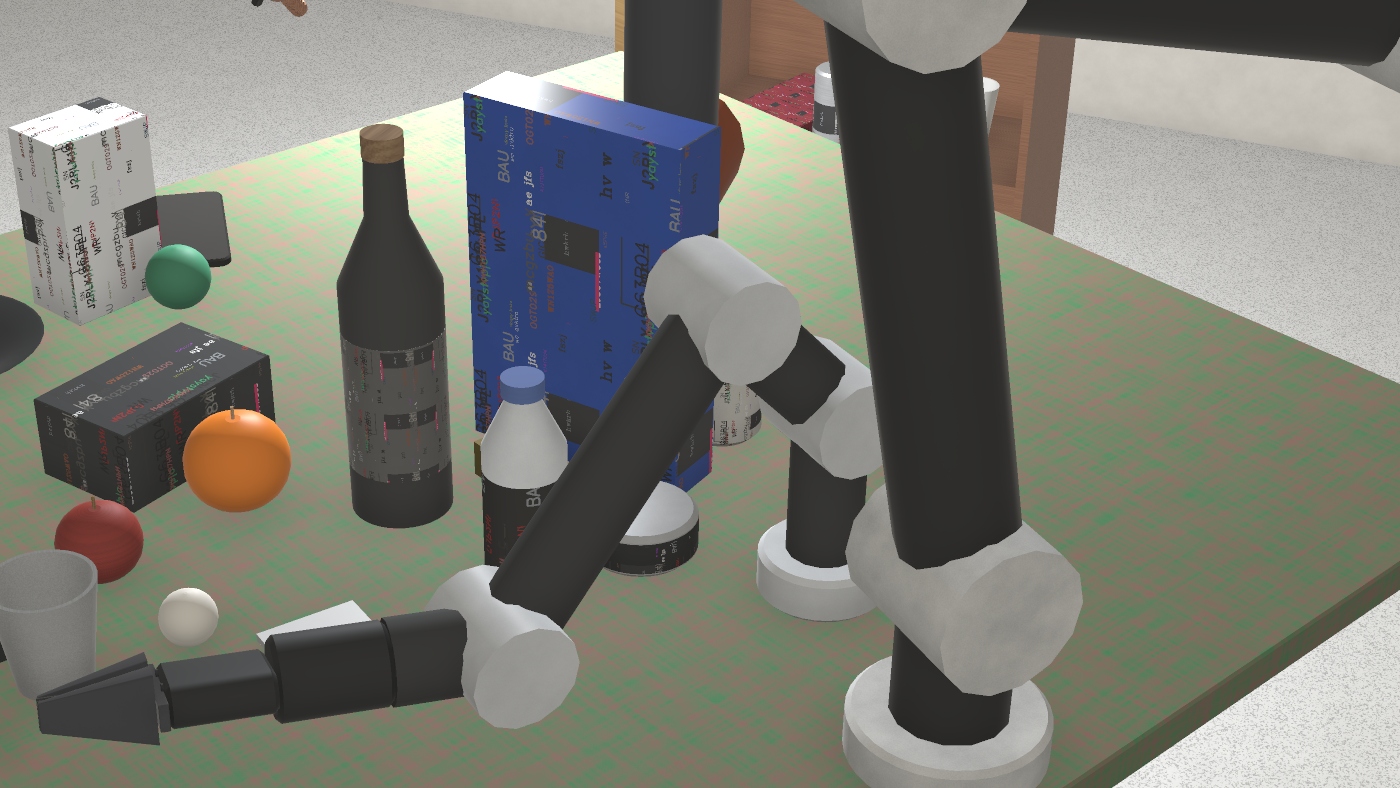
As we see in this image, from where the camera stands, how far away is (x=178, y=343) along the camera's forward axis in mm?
1680

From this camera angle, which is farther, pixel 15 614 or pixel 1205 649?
pixel 1205 649

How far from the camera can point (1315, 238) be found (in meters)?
3.59

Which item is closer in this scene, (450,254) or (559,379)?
(559,379)

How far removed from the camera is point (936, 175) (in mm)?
1098

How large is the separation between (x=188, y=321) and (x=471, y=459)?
347mm

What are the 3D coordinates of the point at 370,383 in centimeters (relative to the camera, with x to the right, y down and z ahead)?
(-23.6, -0.8, 151.9)

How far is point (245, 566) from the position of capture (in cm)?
153.2

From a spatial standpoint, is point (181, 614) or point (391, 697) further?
point (181, 614)

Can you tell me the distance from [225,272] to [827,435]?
756 mm

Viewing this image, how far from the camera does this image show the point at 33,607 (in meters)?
1.41

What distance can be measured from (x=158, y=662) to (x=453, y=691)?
0.845 ft

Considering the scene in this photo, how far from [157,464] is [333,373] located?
8.73 inches

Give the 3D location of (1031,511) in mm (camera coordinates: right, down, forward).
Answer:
(252, 89, 1616)

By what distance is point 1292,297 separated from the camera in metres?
3.40

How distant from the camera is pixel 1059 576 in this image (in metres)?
1.26

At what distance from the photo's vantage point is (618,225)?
1.53 meters
